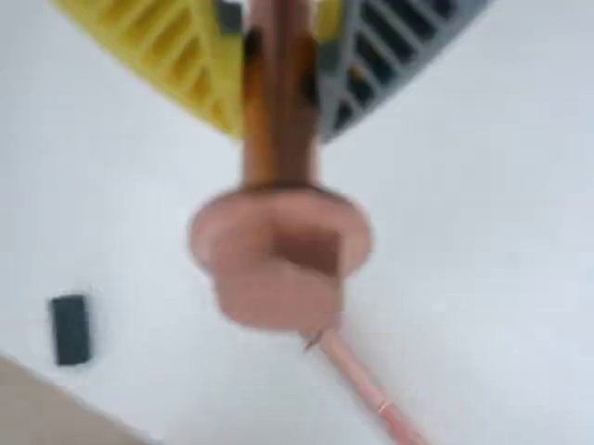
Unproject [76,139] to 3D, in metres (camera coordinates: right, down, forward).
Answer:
(-0.166, -0.061, 0.335)

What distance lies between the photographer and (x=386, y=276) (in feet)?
1.234

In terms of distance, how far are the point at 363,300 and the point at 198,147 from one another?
0.195m

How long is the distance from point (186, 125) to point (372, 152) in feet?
0.557

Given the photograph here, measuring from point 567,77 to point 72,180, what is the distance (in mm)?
421

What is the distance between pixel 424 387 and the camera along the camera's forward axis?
36.6 cm

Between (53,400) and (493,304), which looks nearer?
(53,400)

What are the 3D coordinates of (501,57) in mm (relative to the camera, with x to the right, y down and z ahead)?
(192, -143, 380)

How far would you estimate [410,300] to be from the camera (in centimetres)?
37.9

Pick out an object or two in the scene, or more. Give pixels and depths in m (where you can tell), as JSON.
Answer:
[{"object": "copper bolt", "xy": [279, 251]}, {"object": "spare sleeve", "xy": [70, 328], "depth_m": 0.300}, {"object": "white sheet", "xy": [483, 233], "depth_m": 0.405}, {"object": "loose bolt", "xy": [371, 400]}]

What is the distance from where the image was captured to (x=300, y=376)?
1.138 ft

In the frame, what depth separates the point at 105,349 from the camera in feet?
0.998

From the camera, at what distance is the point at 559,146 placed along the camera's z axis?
381 millimetres

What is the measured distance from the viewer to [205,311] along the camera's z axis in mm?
334

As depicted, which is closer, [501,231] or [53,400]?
[53,400]

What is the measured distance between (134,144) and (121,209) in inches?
2.23

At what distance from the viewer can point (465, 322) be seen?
15.28 inches
